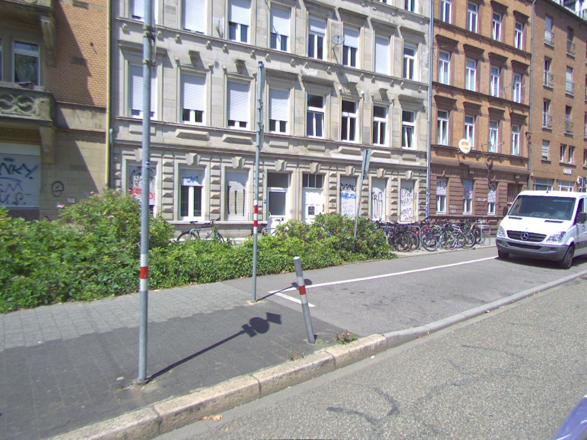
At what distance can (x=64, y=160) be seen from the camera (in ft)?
42.1

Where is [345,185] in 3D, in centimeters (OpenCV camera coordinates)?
(256, -161, 1769)

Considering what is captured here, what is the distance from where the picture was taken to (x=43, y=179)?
41.5ft

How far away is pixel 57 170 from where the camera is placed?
12.8m

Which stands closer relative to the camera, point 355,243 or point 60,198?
point 355,243

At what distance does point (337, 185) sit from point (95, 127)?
10.2 meters

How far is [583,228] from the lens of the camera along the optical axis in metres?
11.0

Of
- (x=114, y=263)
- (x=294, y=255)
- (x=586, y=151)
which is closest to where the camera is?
(x=114, y=263)

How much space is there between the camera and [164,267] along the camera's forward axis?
6751 mm

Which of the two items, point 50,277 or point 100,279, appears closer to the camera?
point 50,277

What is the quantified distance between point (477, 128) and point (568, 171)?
10048 mm

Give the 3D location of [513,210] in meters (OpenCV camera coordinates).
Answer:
(7.34, -0.32, 11.95)

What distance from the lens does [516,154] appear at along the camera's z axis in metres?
22.6

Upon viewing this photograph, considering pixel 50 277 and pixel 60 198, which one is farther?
pixel 60 198

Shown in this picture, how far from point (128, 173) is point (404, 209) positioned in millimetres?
13258

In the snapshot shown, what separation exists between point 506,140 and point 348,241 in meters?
17.4

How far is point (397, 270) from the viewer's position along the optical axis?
8795mm

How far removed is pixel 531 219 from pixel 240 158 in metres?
10.7

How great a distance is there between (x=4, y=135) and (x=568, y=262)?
1802 centimetres

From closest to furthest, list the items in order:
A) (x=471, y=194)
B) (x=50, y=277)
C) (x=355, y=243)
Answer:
1. (x=50, y=277)
2. (x=355, y=243)
3. (x=471, y=194)

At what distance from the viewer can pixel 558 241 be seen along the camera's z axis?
1019cm

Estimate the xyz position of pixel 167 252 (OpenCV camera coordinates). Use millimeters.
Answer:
(-2503, 615, 7332)

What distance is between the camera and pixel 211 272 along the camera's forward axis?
7.09 metres
